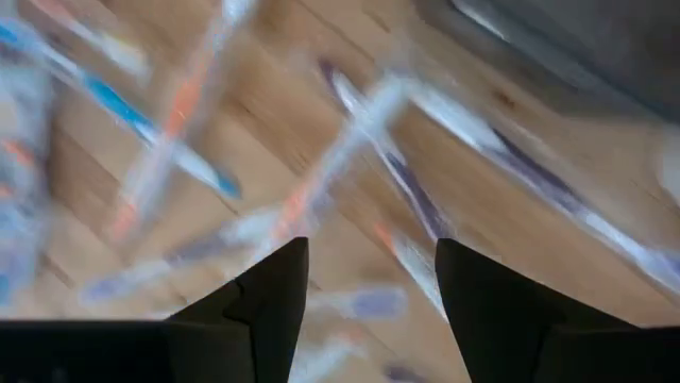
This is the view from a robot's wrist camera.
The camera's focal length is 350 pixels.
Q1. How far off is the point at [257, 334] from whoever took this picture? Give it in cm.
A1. about 6.2 cm

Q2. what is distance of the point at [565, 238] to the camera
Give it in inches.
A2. about 6.8 in

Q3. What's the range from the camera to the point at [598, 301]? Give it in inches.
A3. about 6.8 in

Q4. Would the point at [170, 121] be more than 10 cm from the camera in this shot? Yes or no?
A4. yes

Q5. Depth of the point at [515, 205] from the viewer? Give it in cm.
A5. about 17.6 cm

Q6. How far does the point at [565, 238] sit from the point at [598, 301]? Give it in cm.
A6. about 3.6 cm

